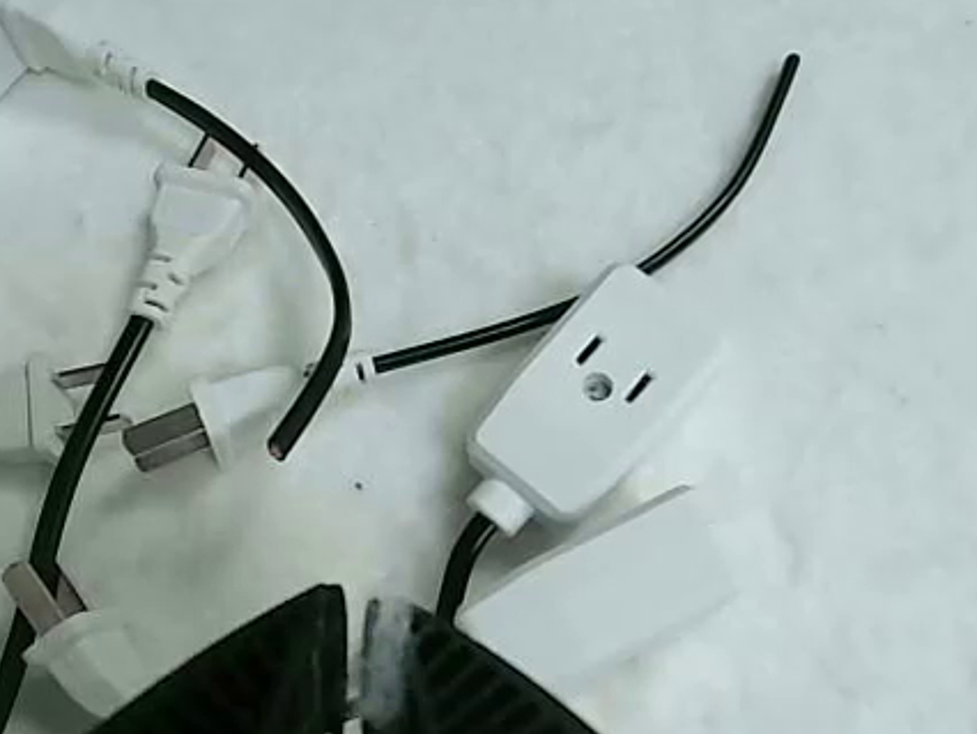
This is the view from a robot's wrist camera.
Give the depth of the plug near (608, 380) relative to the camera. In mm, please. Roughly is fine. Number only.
205
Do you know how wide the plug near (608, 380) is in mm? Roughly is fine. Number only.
29
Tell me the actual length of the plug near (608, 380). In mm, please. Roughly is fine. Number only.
58
